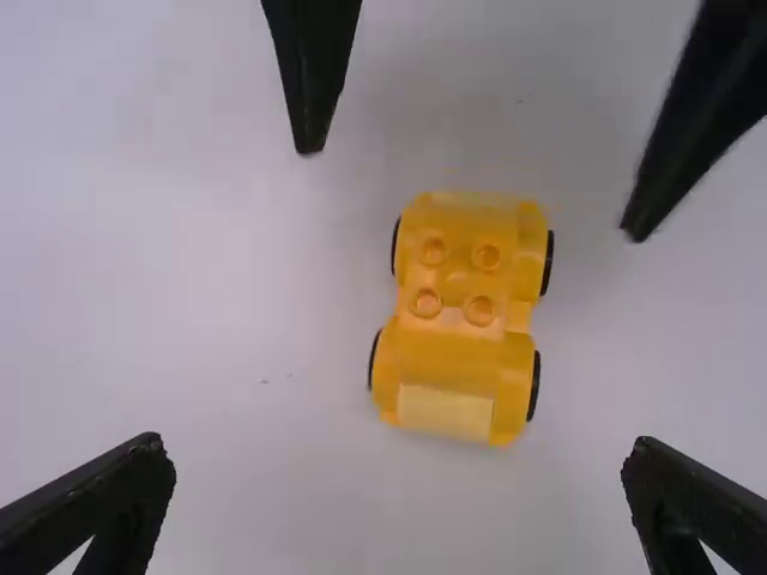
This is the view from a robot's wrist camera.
How far across, left or right, is the yellow toy car at (450, 371) from the jaws (mm)? Right 18 mm
What distance along the pointing axis separates the jaws from the yellow toy car at (450, 371) (mm)? Approximately 55 mm
